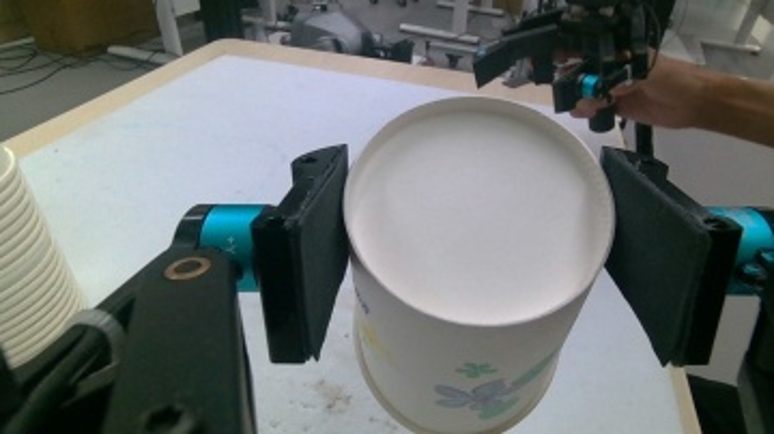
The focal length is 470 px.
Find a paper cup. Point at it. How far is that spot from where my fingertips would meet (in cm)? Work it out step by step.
Where the fingertips would meet: at (475, 202), depth ≈ 11.2 cm
Paper cup: at (480, 220), depth ≈ 8.8 cm
Ahead = object depth - fingertip depth = 8.8 - 11.2 = -2.4 cm
Right of the fingertips ≈ -0.1 cm
Down from the fingertips ≈ 0.2 cm
Total distance = √(ahead² + right² + down²) = √((-2.4)² + (-0.1)² + 0.2²) = 2.4 cm
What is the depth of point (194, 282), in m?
0.064
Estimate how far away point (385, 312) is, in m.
0.083
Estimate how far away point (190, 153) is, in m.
0.411
